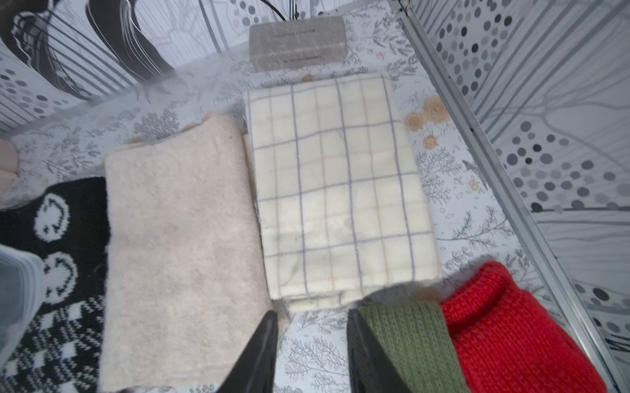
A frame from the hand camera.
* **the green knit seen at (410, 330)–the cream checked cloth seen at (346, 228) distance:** 117 millimeters
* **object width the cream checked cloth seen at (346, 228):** 207 millimeters
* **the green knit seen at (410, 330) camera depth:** 227 millimeters
